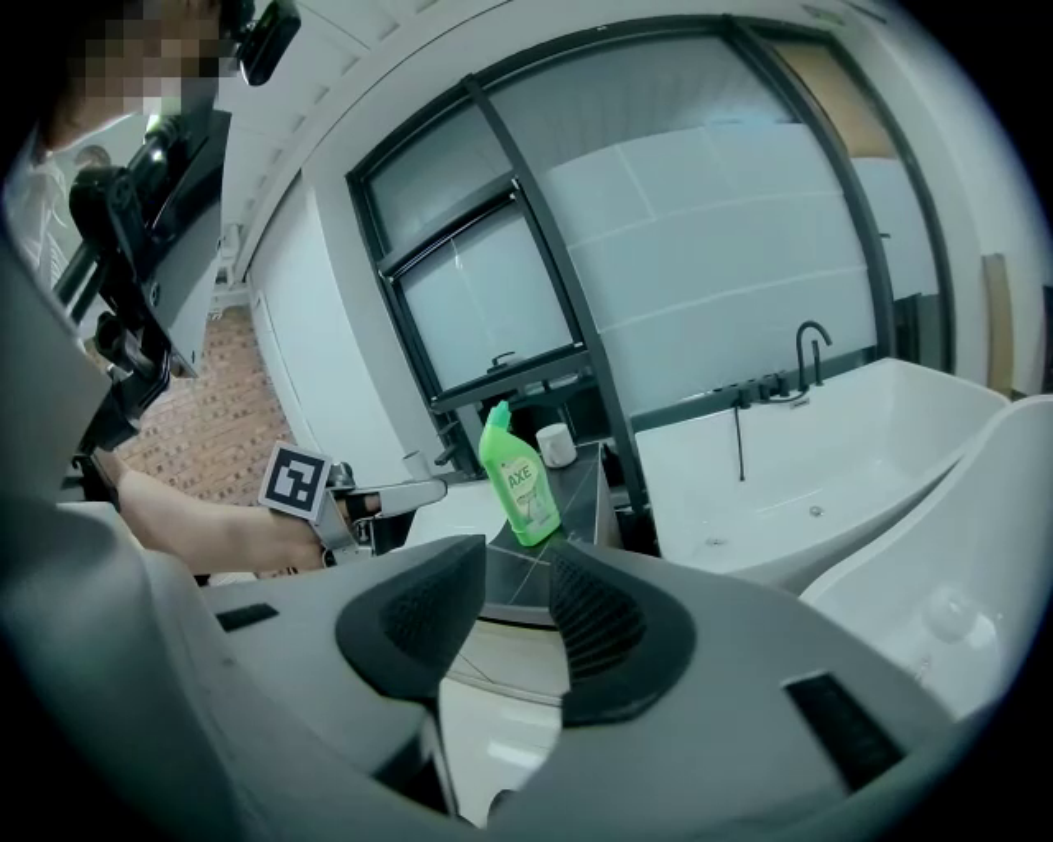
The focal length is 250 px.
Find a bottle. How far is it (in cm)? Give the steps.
Pixel: (514, 466)
Endpoints: (493, 484), (541, 462)
Size in the image = sqrt((541 - 493)**2 + (484 - 462)**2) = 53 px
Real size ~ 8.2 cm
Depth = focal length * real size / size in the image = 250 * 8.2 / 53 = 38.7 cm
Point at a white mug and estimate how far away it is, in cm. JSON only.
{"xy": [556, 448], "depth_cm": 59.4}
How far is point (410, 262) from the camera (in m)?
1.11
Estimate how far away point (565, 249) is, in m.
0.89
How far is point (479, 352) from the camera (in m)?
1.24
